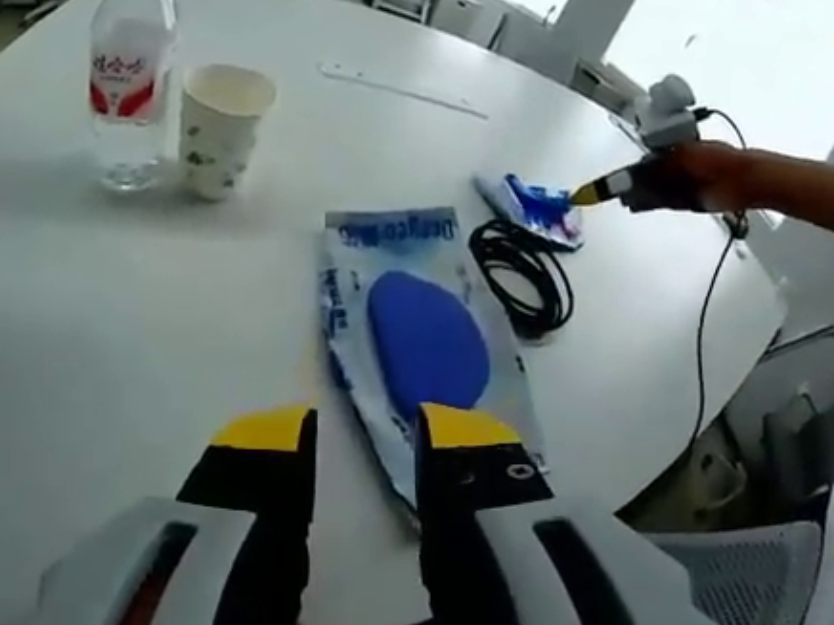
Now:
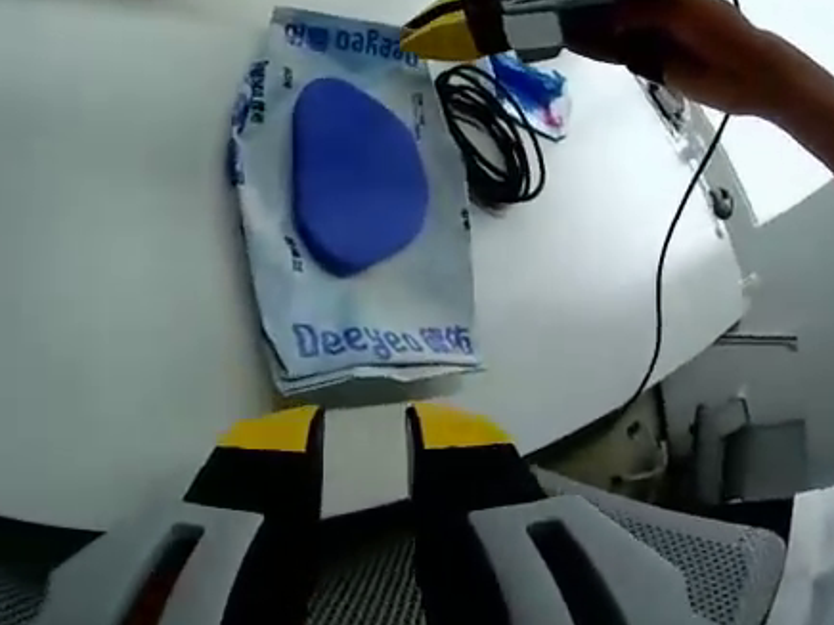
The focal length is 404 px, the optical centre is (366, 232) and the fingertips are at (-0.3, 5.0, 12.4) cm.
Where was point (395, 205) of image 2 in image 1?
[464, 368]
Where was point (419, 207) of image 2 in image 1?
[483, 364]
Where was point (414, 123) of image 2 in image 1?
[462, 291]
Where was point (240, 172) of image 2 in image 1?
[348, 380]
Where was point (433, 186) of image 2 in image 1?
[489, 343]
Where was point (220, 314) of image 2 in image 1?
[359, 489]
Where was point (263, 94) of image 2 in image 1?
[341, 302]
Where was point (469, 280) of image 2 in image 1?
[530, 407]
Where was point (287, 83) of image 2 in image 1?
[357, 285]
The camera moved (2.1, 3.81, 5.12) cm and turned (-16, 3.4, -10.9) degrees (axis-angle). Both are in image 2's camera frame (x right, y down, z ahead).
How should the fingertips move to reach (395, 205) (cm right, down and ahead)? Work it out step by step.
Match in image 1: (464, 368)
Lens distortion: too large to triangulate
Depth ≈ 19.6 cm
Right of the camera = (x - centre x) * depth / focal length = (395 - 366) * 19.6 / 404 = 1.4 cm
Down from the camera = (y - centre y) * depth / focal length = (205 - 232) * 19.6 / 404 = -1.3 cm
Offset = (right, down, depth) - fingertips = (1.4, -1.3, 19.6) - (-0.3, 5.0, 12.4) = (1.7, -6.3, 7.2) cm
Would closing now pinch that exact spot? no
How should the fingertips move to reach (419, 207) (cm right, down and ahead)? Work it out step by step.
Match in image 1: (483, 364)
Lens distortion: too large to triangulate
Depth ≈ 20.5 cm
Right of the camera = (x - centre x) * depth / focal length = (419 - 366) * 20.5 / 404 = 2.7 cm
Down from the camera = (y - centre y) * depth / focal length = (207 - 232) * 20.5 / 404 = -1.3 cm
Offset = (right, down, depth) - fingertips = (2.7, -1.3, 20.5) - (-0.3, 5.0, 12.4) = (3.0, -6.3, 8.1) cm
Would closing now pinch that exact spot? no
